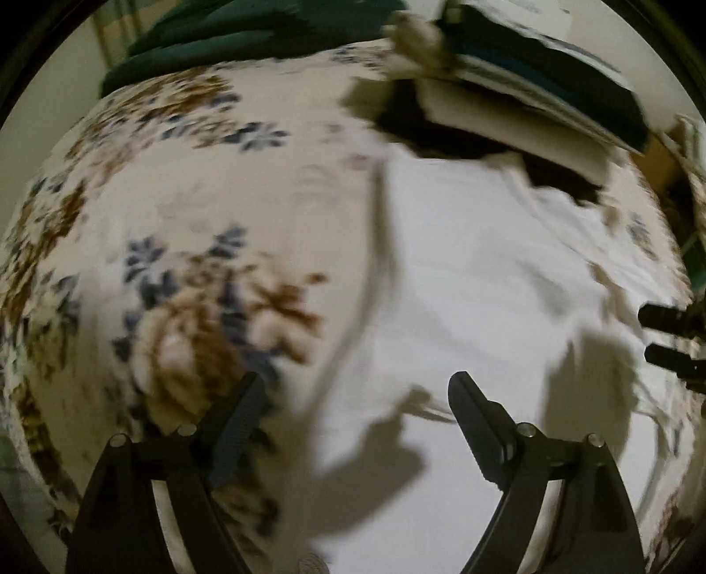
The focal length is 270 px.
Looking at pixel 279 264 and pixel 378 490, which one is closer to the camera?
pixel 378 490

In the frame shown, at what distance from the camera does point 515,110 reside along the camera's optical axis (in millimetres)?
184

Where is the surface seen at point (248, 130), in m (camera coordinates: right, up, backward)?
(-0.126, 0.201, -0.255)

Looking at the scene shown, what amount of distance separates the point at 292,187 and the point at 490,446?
0.235 metres

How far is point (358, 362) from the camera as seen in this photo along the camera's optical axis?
166mm

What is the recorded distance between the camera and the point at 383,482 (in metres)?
0.138

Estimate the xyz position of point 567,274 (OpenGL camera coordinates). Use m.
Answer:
(0.205, 0.024, -0.200)

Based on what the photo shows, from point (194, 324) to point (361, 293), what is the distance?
0.125 metres

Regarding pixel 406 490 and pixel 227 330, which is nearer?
pixel 406 490

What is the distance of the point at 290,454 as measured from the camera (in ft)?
0.476

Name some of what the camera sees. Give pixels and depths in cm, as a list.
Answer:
- bed (185, 230): 19.9 cm

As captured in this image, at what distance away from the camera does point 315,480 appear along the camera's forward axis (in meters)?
0.138

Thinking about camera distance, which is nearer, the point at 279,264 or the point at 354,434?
the point at 354,434

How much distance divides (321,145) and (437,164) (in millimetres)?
122

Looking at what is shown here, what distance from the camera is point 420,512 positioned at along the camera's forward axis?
12.8cm

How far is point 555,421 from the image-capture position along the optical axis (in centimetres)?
14.9

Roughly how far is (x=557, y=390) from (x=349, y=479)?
0.166 m

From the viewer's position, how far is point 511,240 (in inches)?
8.32
